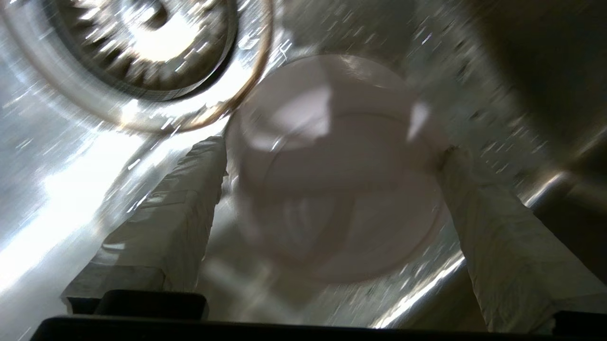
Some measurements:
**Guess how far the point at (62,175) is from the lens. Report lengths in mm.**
It's roughly 176 mm from the lens.

